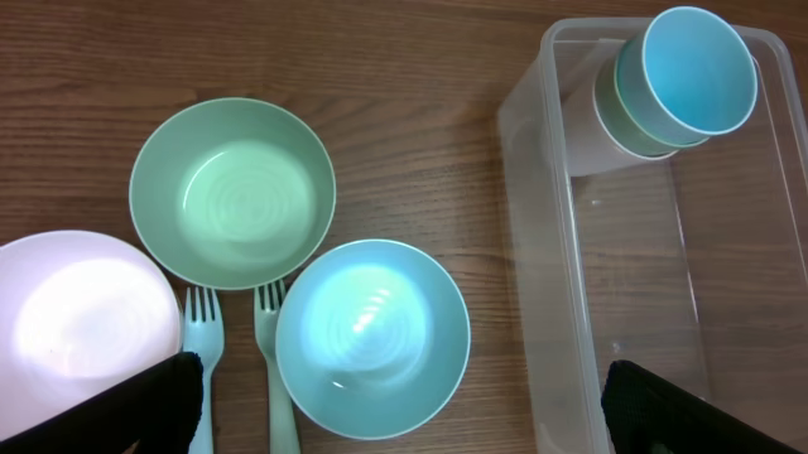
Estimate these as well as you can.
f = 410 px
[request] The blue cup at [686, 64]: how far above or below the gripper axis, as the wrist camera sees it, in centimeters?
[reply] up by 5.3 cm
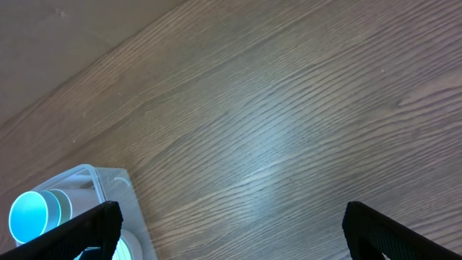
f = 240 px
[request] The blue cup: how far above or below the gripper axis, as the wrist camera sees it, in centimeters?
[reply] down by 20.6 cm
